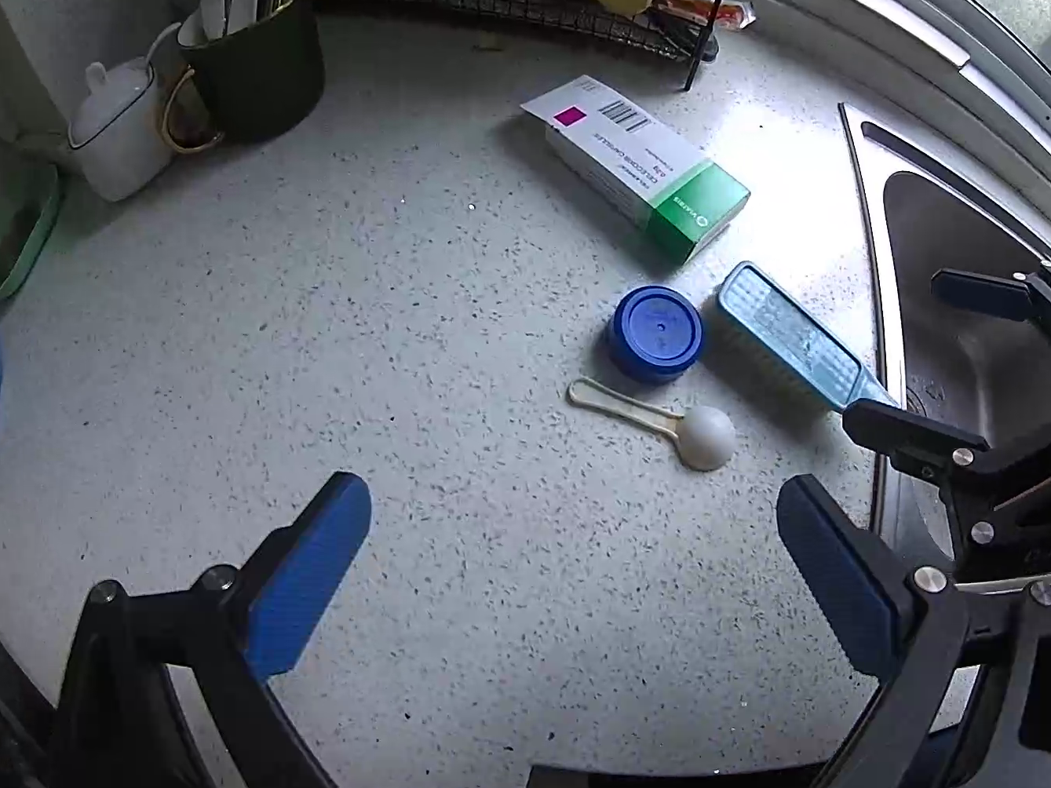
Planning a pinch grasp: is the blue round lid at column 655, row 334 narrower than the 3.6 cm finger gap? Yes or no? no
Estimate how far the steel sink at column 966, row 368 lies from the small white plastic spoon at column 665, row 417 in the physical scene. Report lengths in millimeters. 585 mm
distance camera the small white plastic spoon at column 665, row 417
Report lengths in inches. 8.7 in
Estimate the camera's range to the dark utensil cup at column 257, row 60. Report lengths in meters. 0.197 m
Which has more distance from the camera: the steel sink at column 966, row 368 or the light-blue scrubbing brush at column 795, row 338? the steel sink
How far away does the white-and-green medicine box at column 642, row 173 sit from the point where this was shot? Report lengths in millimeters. 244 mm
